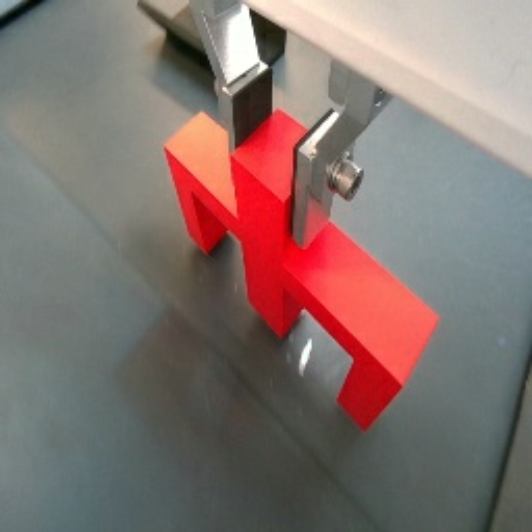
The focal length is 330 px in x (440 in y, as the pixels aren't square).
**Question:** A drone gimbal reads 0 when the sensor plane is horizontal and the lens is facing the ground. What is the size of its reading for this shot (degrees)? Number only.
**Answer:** 30

